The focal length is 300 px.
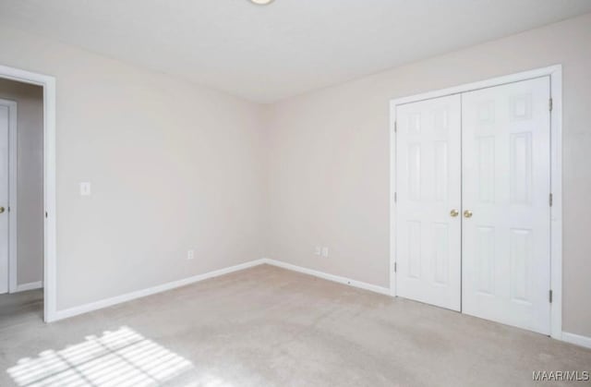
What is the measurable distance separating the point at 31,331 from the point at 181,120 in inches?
100

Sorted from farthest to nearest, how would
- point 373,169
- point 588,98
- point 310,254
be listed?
point 310,254, point 373,169, point 588,98

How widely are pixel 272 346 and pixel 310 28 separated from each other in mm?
2622

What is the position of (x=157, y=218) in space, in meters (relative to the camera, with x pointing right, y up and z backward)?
(-1.65, -0.30, -3.54)

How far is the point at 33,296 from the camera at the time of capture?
3.37m

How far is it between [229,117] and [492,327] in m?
3.94

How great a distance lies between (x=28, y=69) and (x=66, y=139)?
2.08ft

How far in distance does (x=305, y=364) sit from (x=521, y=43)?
10.5 feet

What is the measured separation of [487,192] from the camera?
111 inches

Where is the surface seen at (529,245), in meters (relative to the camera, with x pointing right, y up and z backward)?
(2.05, -0.45, -2.60)

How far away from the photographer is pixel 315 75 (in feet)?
11.7

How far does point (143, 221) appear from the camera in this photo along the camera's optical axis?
3416 millimetres

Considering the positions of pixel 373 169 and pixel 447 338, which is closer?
pixel 447 338

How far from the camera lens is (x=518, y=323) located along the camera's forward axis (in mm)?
2646

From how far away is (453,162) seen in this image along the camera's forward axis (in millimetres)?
2988

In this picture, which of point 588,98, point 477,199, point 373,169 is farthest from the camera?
point 373,169

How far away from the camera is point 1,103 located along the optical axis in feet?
11.3

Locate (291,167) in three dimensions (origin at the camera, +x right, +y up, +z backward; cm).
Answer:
(-6, 39, -454)

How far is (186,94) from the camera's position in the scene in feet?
12.4

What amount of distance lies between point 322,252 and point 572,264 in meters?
2.55

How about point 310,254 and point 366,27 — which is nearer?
point 366,27

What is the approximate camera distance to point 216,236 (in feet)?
13.8

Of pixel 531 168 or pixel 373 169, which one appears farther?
pixel 373 169
